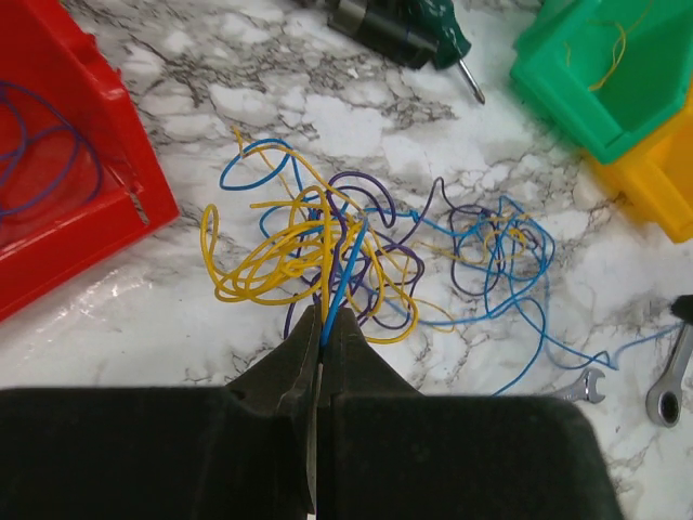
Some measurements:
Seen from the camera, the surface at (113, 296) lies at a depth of 20.9 cm.
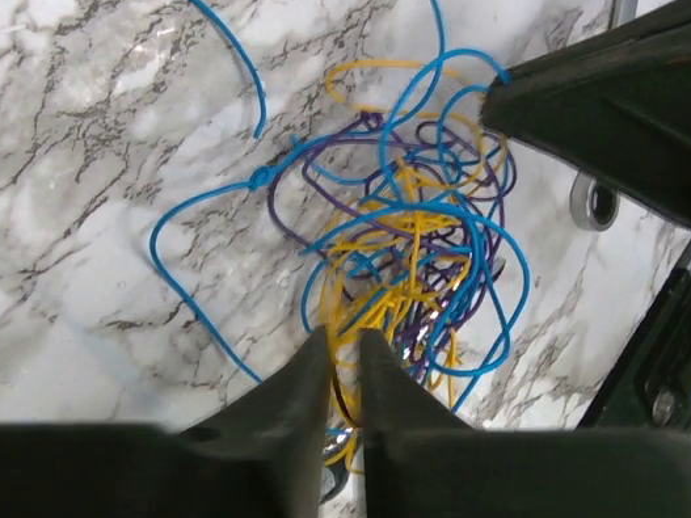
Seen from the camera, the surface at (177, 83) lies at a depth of 17.0 cm.
